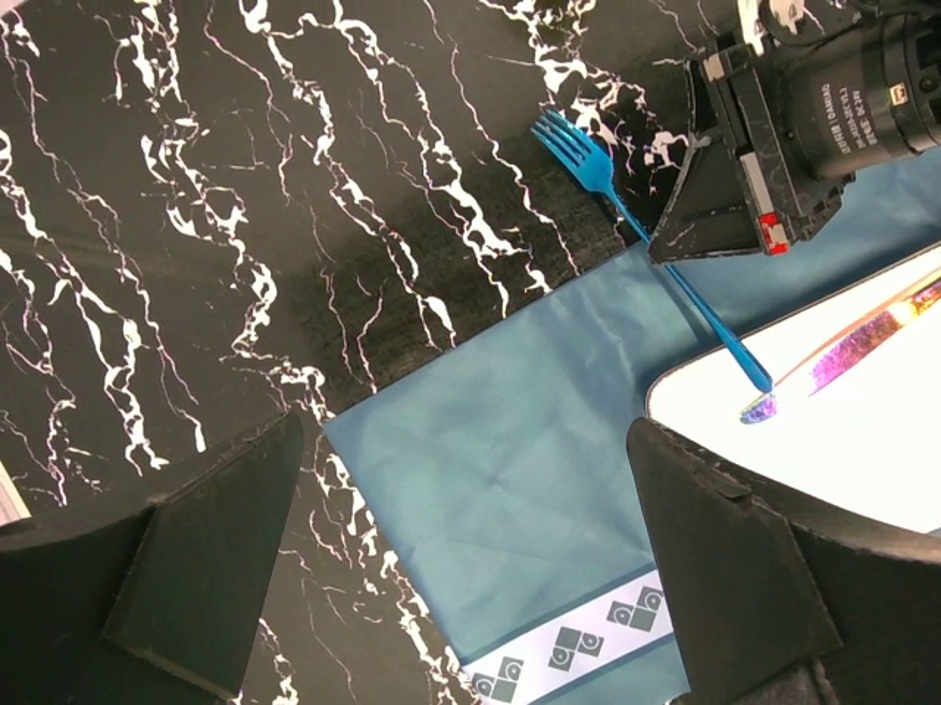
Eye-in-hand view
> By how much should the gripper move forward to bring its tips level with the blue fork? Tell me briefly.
Approx. 265 mm.
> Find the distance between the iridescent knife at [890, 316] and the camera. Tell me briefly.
342 mm or so.
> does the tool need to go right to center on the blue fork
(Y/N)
Y
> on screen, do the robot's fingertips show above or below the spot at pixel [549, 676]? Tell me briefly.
In the photo, the robot's fingertips are above the spot at pixel [549, 676].
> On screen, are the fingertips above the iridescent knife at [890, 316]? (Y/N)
N.
